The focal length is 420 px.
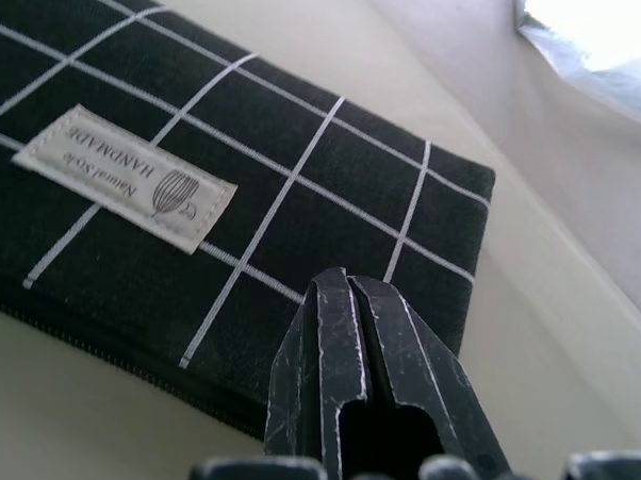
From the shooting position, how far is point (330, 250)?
0.125 m

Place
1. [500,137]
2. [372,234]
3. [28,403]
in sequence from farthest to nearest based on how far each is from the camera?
[500,137]
[372,234]
[28,403]

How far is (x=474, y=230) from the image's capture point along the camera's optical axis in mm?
151

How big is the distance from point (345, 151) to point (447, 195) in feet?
0.137

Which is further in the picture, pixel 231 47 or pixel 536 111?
pixel 536 111

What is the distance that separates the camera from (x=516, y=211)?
0.189m

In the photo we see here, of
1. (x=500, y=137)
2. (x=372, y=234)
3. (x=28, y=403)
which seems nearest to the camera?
(x=28, y=403)

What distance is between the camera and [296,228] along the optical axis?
125mm

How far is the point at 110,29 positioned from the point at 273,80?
57mm

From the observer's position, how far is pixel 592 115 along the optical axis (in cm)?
24.9

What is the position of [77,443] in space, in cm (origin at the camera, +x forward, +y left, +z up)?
(9.5, 5.6, -4.7)

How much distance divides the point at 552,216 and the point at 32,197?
0.203m

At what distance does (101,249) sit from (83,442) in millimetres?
45

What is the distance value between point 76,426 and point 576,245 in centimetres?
20.2

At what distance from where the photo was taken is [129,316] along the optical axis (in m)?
0.097

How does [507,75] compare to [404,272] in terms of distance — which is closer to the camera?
[404,272]

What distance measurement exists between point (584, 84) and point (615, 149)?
4.2 cm

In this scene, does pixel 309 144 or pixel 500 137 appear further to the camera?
pixel 500 137

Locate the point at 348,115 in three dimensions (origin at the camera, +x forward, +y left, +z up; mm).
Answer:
(158, -11, 47)

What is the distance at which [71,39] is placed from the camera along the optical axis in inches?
5.15

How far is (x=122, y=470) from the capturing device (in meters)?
0.095

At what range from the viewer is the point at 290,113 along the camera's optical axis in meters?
0.147

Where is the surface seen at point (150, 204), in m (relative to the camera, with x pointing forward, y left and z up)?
(0.113, 0.046, 0.010)
